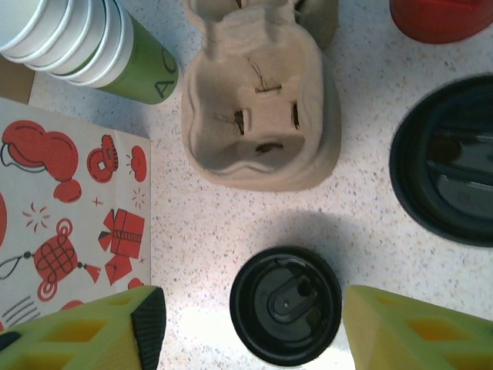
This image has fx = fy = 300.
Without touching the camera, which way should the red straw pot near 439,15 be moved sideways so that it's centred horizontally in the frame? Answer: Left
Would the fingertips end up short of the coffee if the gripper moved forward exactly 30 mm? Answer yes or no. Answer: Yes
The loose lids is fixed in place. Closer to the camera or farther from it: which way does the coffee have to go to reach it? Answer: Farther
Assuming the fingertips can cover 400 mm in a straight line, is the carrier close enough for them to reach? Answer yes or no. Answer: Yes
